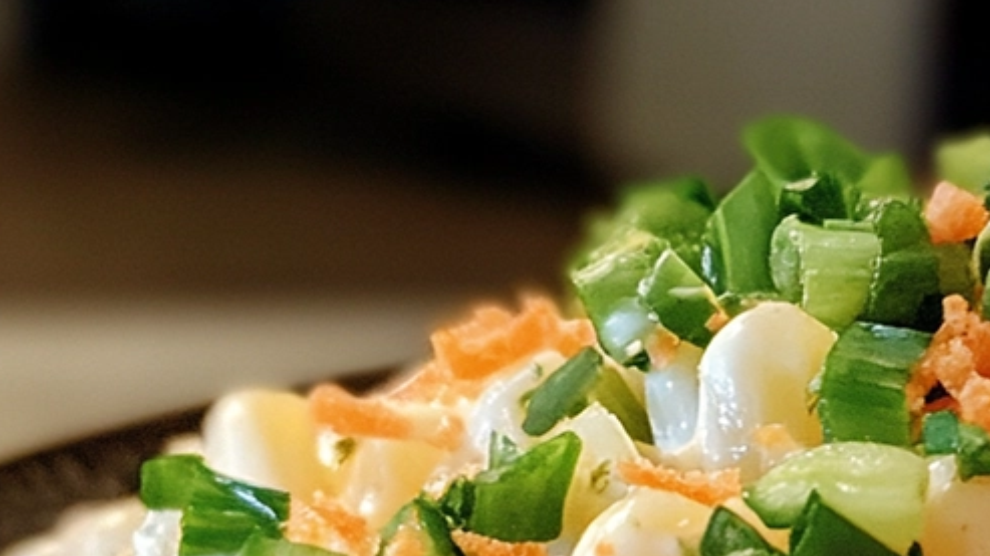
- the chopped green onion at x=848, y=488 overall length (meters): 0.011
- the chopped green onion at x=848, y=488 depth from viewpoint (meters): 0.243
